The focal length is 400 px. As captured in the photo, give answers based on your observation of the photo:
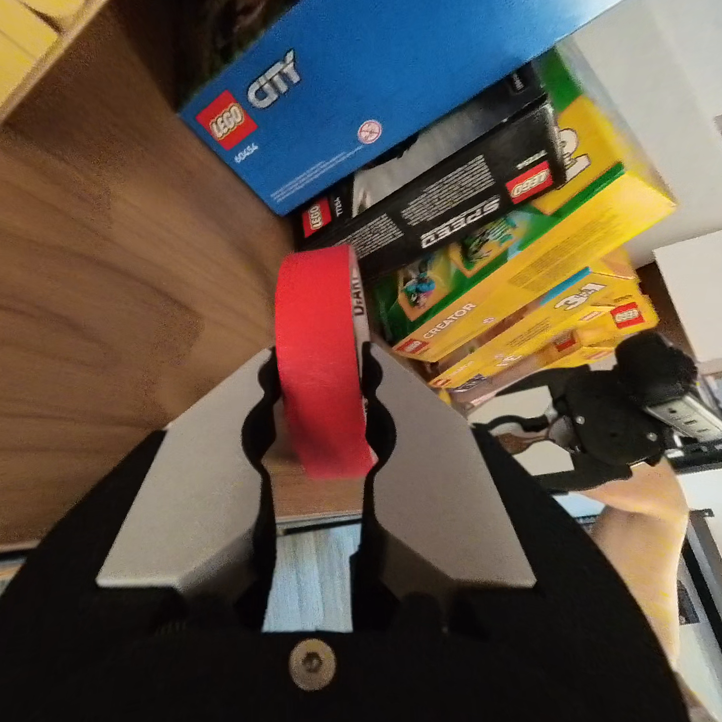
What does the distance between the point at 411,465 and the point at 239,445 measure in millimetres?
38

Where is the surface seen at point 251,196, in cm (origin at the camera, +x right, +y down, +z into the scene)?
(-6.0, -8.7, 21.4)

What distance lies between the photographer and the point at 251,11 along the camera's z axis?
0.165 m

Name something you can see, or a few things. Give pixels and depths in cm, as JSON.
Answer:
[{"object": "black box", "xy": [442, 212], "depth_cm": 23.0}, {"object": "red tape roll", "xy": [320, 362], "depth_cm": 11.6}]

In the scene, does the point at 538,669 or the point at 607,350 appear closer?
the point at 538,669

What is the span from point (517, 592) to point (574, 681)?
0.012 meters

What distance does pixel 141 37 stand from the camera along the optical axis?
0.171 metres

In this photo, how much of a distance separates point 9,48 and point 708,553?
2.835m

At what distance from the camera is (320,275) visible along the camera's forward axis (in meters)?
0.121

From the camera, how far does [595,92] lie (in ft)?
0.855

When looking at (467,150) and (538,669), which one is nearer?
(538,669)

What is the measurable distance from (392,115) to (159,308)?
0.463 ft

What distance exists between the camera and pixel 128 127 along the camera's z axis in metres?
0.144

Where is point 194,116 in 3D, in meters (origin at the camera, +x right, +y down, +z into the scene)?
(-0.075, -0.107, 0.177)

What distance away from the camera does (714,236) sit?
1.173ft

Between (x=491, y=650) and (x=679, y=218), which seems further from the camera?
(x=679, y=218)

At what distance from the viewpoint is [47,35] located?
0.267 feet

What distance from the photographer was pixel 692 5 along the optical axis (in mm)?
396
